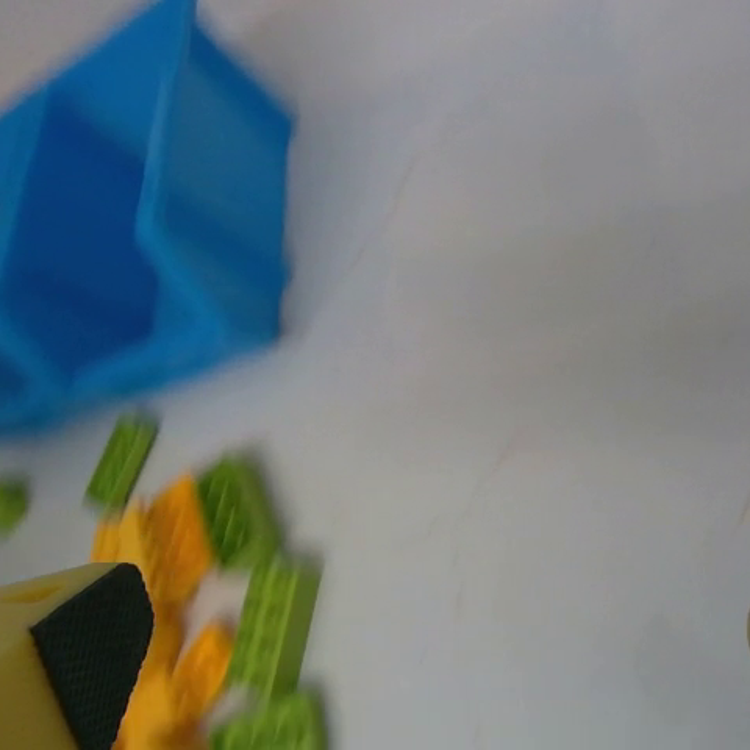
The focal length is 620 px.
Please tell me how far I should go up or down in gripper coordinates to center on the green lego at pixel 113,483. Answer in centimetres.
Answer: You'd move 17.9cm down.
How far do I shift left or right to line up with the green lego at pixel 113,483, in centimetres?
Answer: Estimate: 22.4cm to the left.
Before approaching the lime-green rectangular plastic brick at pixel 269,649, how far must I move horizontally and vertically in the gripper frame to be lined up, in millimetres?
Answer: Go 86mm to the left and 184mm down.
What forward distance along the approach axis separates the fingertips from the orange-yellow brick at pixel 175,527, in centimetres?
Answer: About 20.7cm.
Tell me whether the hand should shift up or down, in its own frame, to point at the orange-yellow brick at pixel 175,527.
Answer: Shift down.
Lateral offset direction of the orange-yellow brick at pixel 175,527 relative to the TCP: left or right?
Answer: Left, no doubt.
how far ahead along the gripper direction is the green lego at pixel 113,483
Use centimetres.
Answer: It's 26.5cm.
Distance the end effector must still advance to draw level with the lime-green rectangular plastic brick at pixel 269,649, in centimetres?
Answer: Looks like 13.9cm.
